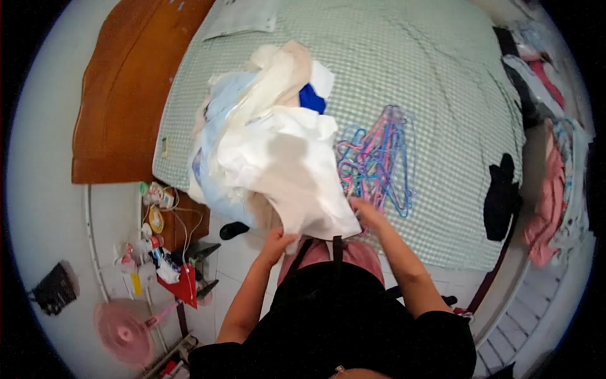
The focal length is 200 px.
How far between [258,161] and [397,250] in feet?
1.815

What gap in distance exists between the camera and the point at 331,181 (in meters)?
0.747

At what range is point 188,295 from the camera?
3.360 feet

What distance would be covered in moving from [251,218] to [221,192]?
17.1 cm

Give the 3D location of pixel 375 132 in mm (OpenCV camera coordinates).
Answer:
(283, -216, 716)

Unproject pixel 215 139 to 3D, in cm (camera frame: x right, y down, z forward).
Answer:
(-36.2, -19.3, 71.7)

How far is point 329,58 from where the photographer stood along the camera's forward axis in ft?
2.446

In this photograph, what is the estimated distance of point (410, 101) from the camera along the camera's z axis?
0.678 m

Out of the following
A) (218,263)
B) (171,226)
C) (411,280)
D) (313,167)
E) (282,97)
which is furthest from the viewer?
(218,263)

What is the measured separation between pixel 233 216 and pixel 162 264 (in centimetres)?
75.7

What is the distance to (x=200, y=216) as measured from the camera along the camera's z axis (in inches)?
46.84

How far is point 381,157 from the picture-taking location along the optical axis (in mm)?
713

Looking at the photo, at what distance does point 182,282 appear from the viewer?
101.9 cm

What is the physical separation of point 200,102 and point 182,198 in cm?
55.9

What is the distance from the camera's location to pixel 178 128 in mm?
855

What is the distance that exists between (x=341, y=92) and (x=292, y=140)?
0.975 ft

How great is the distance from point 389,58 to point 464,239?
914 mm

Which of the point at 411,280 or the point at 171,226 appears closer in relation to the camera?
the point at 411,280

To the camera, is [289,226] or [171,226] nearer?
[289,226]

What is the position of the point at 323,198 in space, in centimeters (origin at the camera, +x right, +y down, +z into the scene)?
(7.6, 4.6, 77.9)

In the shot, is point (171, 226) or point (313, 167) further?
point (171, 226)

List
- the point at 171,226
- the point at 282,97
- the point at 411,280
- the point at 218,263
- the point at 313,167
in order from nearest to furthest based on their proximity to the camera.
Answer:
the point at 411,280
the point at 282,97
the point at 313,167
the point at 171,226
the point at 218,263

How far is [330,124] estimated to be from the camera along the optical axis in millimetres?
713
